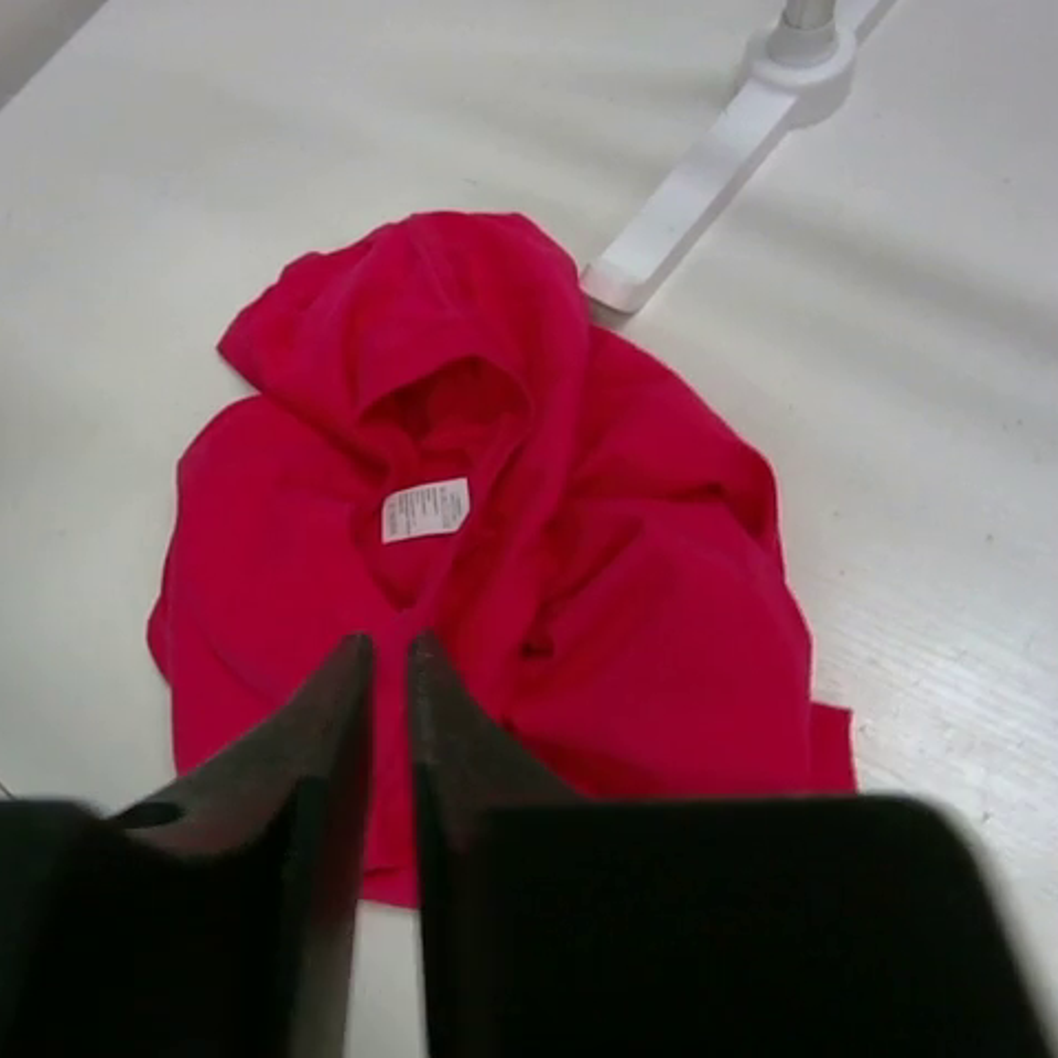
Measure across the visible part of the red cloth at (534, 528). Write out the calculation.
Actual span ≈ 30.4 cm
Opposite edges: (149, 630), (769, 466)
Span in pixels = √((769 - 149)² + (630 - 466)²) = 641 px
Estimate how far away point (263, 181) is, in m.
0.562
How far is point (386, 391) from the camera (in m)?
0.391
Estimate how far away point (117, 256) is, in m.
0.569
